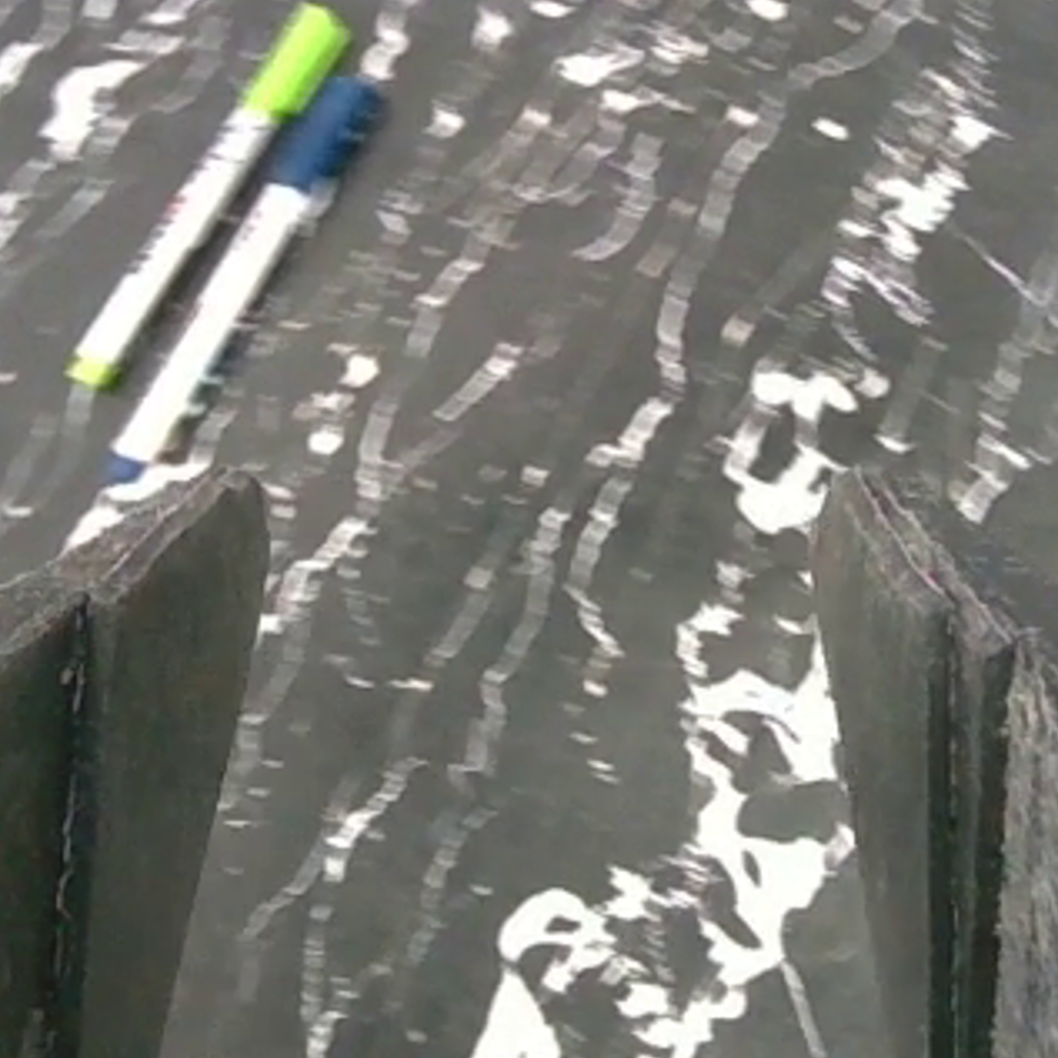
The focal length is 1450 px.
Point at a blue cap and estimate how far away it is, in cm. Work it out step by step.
Position in the image: (318, 148)
Edge pixels: (292, 186), (362, 81)
Span in the image = sqrt((362 - 292)^2 + (186 - 81)^2) = 126 px
True span: about 3.9 cm
Distance from the camera = focal length * true span / span in the image = 1450 * 3.9 / 126 = 44.9 cm
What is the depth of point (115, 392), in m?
0.45
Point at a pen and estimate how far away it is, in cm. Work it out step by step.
Position in the image: (308, 48)
Edge pixels: (85, 383), (331, 14)
Span in the image = sqrt((331 - 85)^2 + (383 - 14)^2) = 443 px
True span: about 14.0 cm
Distance from the camera = focal length * true span / span in the image = 1450 * 14.0 / 443 = 45.8 cm
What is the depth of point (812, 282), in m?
0.36
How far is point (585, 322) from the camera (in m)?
0.39
